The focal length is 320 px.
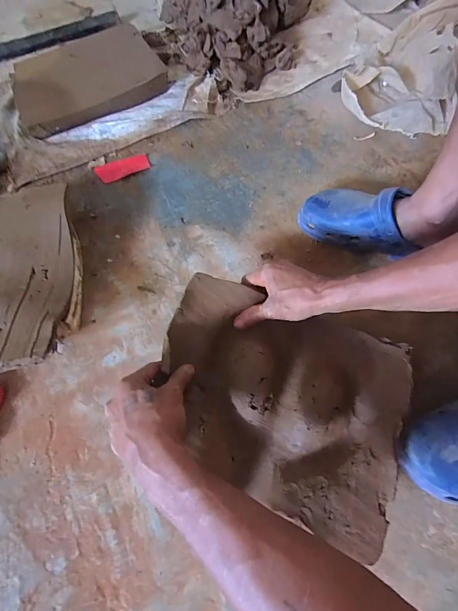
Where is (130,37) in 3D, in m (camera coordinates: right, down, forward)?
(-0.245, -0.669, 0.808)

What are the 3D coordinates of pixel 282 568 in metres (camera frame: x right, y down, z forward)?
(0.037, 0.181, 0.223)

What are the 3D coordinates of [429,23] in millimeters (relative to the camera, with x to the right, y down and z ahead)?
(468, -659, 757)

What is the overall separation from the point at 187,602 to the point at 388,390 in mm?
340

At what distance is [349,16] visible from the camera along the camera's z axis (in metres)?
0.86

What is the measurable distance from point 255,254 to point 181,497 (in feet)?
1.32

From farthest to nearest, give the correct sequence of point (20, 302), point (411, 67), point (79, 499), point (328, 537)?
point (411, 67) → point (20, 302) → point (79, 499) → point (328, 537)

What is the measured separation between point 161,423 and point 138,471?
0.142 ft

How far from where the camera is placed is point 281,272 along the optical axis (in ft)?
1.41

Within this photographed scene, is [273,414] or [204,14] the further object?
[204,14]

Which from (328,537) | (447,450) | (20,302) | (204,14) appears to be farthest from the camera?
(204,14)

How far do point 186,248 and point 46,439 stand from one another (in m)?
0.36

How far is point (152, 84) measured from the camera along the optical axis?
2.420 feet

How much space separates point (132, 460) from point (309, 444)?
21.3 cm

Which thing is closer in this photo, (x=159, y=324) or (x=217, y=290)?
(x=217, y=290)

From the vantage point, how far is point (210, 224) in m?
0.61

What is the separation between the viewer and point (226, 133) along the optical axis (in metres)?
0.71

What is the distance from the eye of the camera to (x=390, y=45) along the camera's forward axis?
0.76 m

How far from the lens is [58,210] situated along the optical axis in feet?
1.75

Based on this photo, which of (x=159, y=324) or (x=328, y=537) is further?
(x=159, y=324)

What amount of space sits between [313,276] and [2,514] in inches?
19.75

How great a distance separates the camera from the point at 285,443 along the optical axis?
401mm

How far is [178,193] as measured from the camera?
2.115ft
